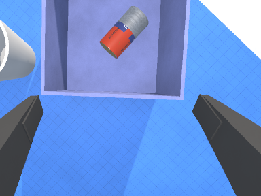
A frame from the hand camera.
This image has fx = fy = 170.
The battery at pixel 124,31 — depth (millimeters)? Relative to the camera, the battery at pixel 124,31 sits at a depth of 211 mm.
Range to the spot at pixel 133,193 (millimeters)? The camera depth at the spot at pixel 133,193 is 265 mm.
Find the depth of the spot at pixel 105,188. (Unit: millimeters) Looking through the camera, the spot at pixel 105,188 is about 259 mm away.
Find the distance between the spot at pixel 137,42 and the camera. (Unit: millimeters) The photo places the spot at pixel 137,42 at a depth of 247 mm.
